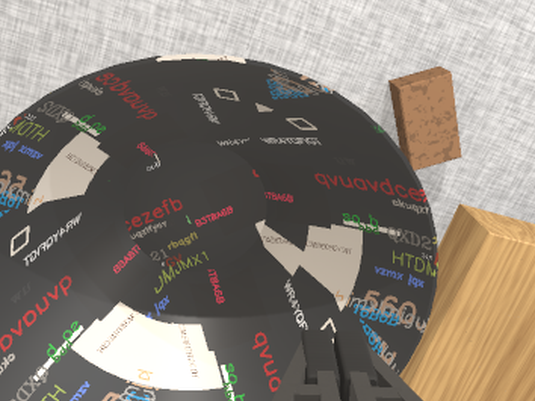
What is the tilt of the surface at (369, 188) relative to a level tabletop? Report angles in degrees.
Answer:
56 deg
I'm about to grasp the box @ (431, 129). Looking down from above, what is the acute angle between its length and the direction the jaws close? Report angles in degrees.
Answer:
74 deg
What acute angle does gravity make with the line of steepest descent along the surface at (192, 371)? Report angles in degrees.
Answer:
36 deg
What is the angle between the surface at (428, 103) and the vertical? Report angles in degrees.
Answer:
90 deg
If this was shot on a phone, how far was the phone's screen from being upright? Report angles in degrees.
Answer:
64 deg
